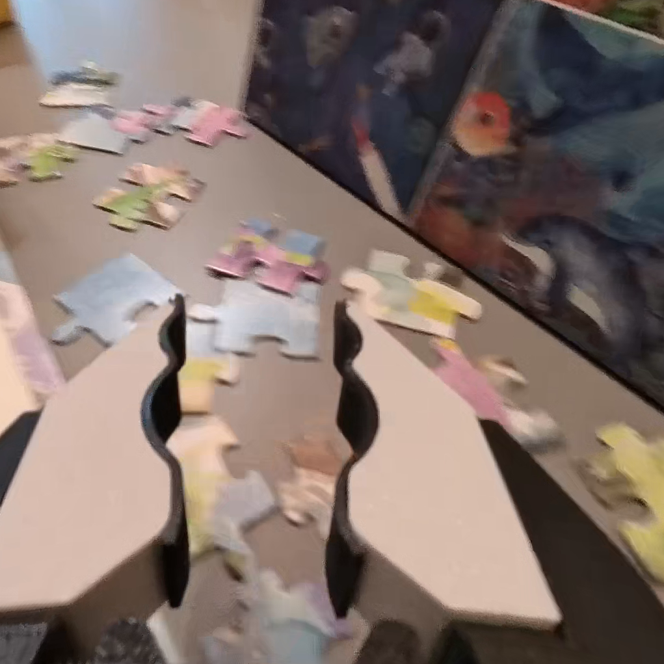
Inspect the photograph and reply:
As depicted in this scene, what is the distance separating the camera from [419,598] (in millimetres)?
66

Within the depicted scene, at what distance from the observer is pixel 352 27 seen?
282mm

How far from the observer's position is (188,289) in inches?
10.00

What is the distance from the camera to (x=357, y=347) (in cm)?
11.7

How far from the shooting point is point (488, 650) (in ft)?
0.199

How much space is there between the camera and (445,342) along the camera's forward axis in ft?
0.817

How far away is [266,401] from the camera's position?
0.718 ft

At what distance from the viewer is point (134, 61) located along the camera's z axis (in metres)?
0.392

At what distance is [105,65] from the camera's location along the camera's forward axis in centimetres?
38.4
